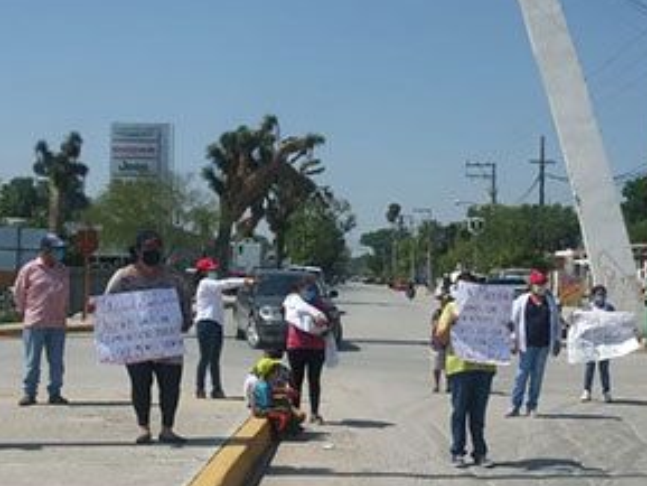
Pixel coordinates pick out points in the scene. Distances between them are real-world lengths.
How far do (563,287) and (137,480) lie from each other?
6041 cm

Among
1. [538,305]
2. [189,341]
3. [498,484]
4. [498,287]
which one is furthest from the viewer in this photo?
[189,341]

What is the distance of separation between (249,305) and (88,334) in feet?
17.9

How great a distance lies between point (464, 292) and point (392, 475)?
6.46ft

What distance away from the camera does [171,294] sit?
440 inches

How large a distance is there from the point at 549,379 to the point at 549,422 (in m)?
6.81

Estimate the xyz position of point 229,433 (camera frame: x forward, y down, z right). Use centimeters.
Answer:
(1165, 169, -83)

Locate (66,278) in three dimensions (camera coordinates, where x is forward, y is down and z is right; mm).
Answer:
(14132, 384, -2744)

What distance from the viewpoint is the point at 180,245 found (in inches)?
3104

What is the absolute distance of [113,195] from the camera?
78.4 m

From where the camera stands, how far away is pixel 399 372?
865 inches

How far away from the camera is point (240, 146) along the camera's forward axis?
261 feet

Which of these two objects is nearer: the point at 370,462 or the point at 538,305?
the point at 370,462

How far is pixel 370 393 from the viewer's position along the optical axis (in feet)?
59.5

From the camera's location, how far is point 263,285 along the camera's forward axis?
2764 cm

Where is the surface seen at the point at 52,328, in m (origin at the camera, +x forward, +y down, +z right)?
(13.76, 0.89, -2.81)

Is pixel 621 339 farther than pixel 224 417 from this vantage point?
Yes

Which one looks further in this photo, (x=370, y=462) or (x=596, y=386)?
(x=596, y=386)

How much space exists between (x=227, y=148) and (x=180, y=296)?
68958 mm

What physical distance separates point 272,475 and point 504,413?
5.72m

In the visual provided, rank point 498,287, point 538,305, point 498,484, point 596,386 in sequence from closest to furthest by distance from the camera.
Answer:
point 498,484
point 498,287
point 538,305
point 596,386

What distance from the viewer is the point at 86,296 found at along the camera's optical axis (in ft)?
125

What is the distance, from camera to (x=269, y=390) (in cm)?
1255
